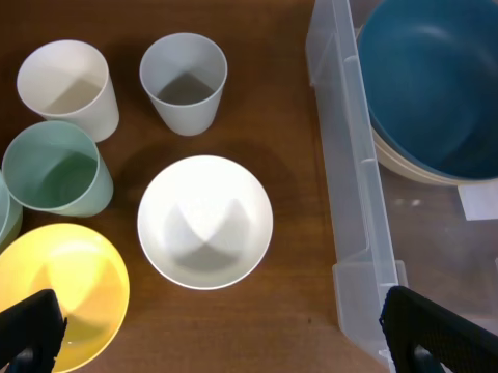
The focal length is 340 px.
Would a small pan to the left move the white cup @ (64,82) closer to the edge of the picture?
no
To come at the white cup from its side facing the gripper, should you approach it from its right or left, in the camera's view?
right
